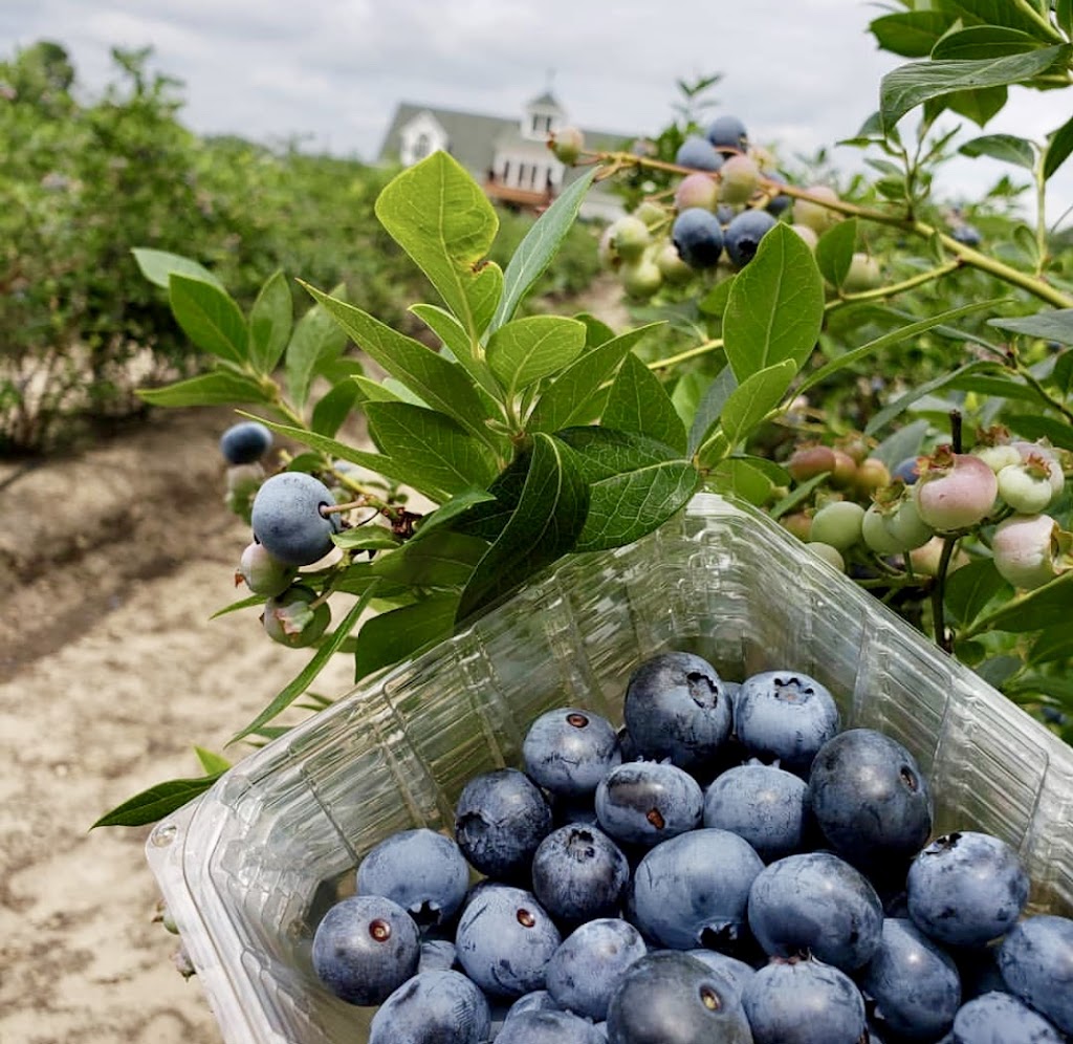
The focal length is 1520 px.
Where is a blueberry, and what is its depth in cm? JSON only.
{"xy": [696, 890], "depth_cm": 21.6}
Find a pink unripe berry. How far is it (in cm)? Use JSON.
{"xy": [954, 491], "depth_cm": 23.1}
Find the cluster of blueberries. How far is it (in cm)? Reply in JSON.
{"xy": [708, 214], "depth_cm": 33.7}
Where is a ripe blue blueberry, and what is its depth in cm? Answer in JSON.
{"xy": [870, 799], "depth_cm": 21.4}
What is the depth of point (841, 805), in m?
0.216
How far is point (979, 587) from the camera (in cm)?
26.6
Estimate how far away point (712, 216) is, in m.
0.338
